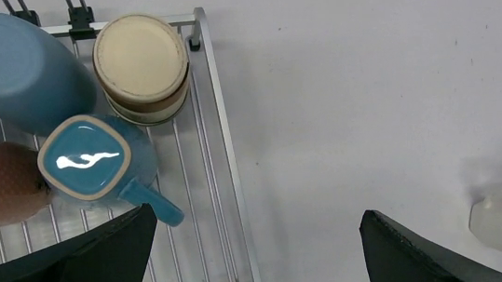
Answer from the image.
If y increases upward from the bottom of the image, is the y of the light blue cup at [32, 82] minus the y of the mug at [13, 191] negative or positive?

Positive

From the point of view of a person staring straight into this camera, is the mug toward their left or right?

Right

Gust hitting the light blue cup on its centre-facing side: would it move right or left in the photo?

Left

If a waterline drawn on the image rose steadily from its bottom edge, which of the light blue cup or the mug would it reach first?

The mug

